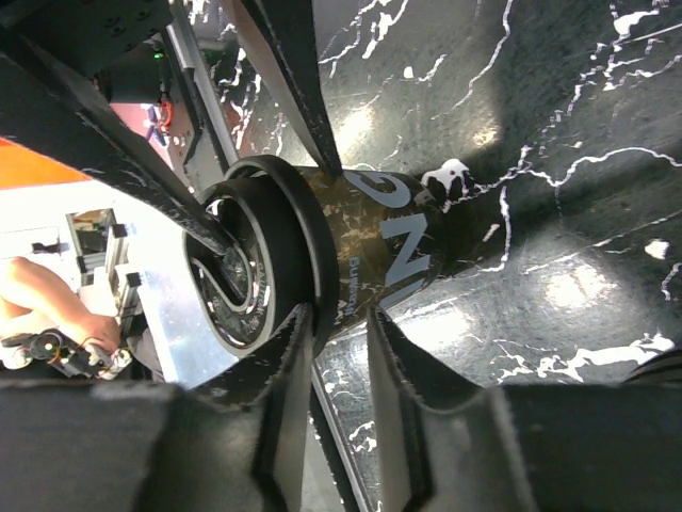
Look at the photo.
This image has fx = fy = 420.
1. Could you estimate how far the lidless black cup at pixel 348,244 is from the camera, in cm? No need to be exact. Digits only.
15
